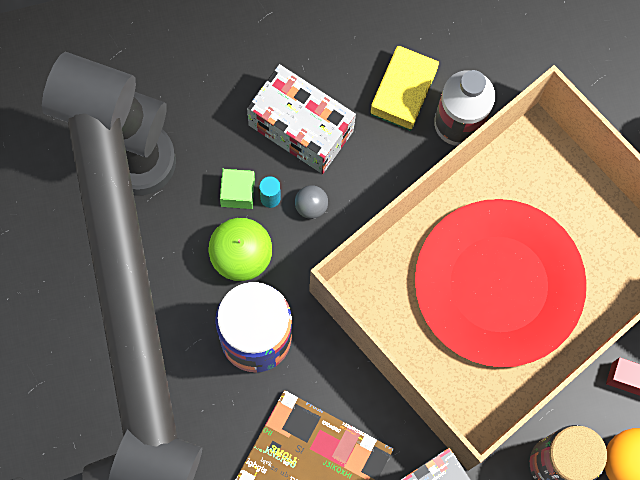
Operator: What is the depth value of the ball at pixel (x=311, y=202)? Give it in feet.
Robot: 5.8 feet.
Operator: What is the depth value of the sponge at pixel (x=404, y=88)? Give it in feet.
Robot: 5.9 feet.
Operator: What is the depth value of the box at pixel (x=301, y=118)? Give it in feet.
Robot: 5.8 feet.
